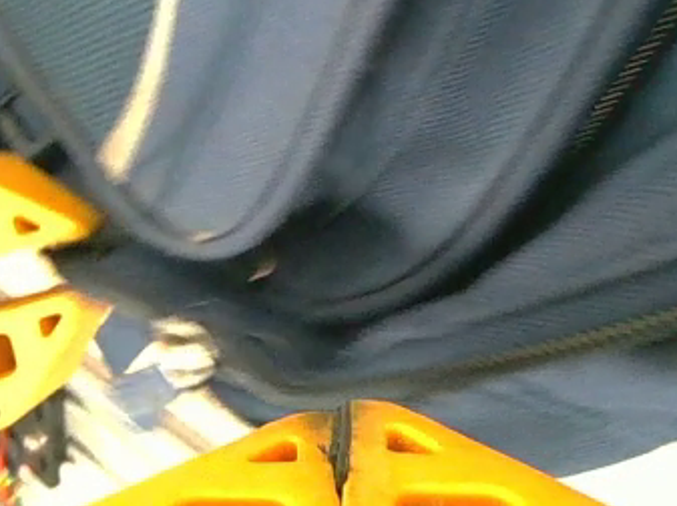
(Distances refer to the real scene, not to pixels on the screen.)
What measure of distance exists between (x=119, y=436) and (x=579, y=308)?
0.307 meters

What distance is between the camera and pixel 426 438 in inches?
3.30

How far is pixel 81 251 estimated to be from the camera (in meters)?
0.194

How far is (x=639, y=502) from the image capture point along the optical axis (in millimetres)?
214

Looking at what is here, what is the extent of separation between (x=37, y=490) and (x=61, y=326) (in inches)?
14.12

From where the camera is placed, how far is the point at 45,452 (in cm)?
45.6

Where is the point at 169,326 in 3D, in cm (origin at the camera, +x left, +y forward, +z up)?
(4.0, 18.8, -1.7)

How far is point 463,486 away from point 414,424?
1.3cm

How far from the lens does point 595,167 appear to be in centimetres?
14.9

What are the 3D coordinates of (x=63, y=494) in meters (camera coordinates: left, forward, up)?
(0.162, 0.481, -0.141)

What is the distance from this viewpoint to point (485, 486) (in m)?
0.074

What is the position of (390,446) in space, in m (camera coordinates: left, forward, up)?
(-0.005, 0.084, -0.020)

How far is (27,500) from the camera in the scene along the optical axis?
511 mm

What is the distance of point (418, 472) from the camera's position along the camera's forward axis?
0.077 meters

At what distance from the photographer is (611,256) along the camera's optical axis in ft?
0.499
